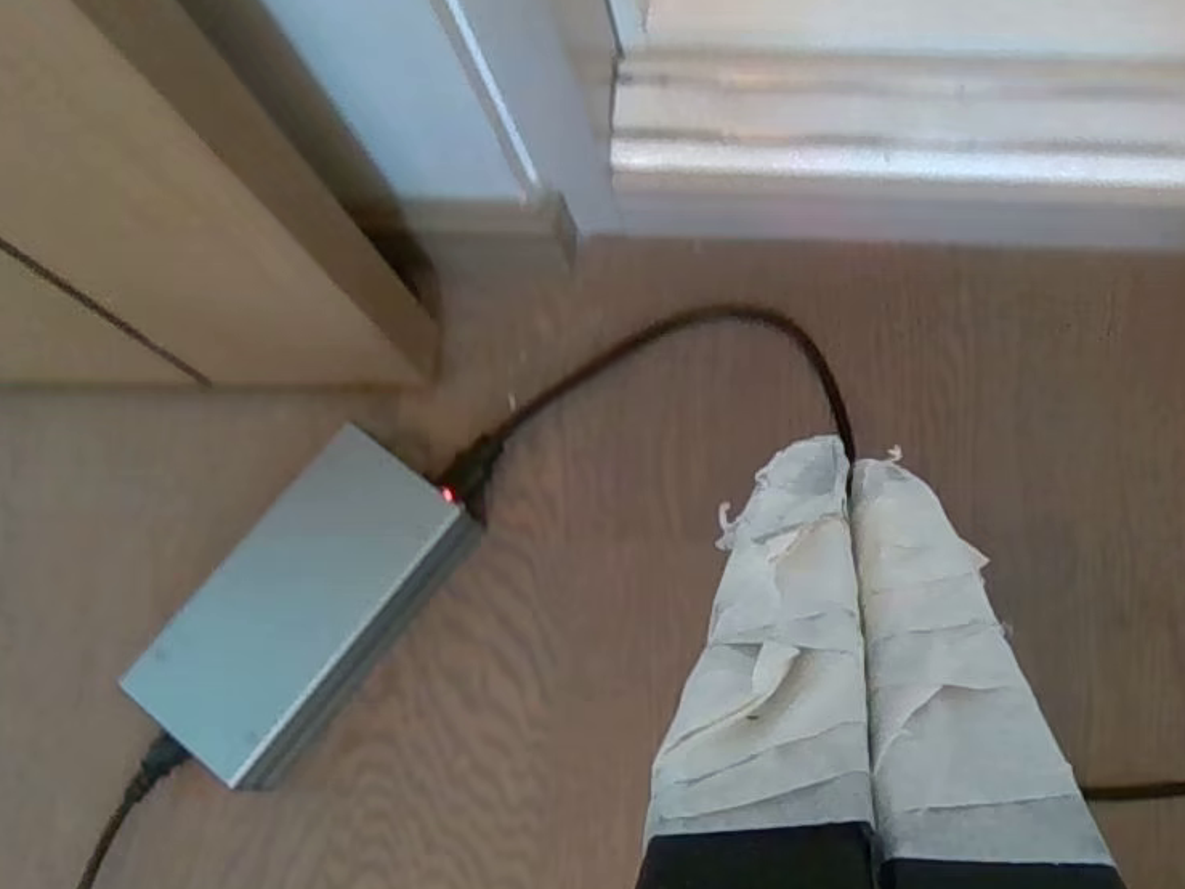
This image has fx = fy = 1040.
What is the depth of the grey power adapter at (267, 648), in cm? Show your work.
Real span ≈ 20.5 cm
Edge pixels: (183, 745), (420, 476)
Apparent span = √((420 - 183)² + (745 - 476)²) = 359 px
Distance from the camera = focal length × real span / apparent span = 1040 × 20.5 / 359 = 59.4 cm
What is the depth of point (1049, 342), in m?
0.69
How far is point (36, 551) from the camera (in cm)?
69.8
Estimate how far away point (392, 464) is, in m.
0.63
